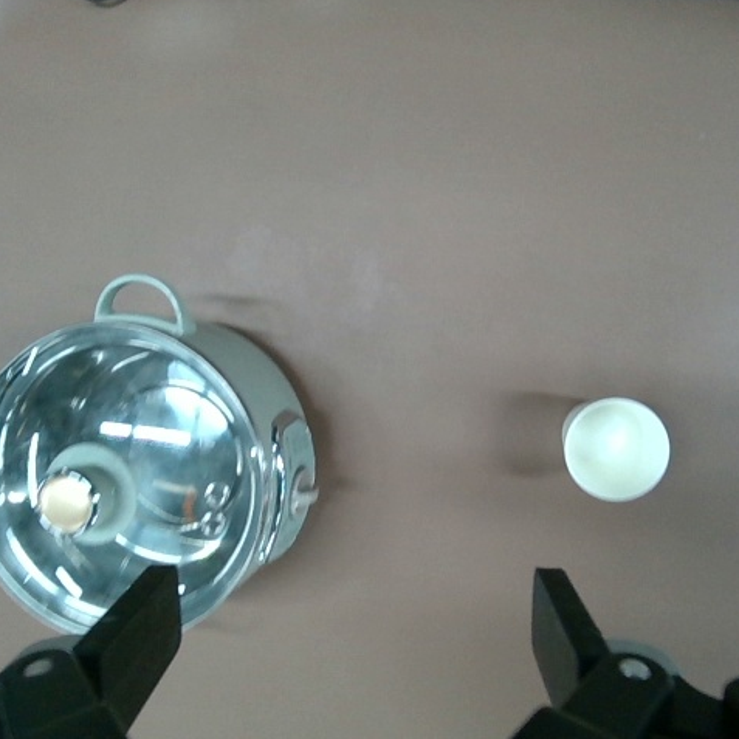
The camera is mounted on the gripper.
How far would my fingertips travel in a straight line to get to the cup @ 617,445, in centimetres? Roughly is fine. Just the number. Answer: 35
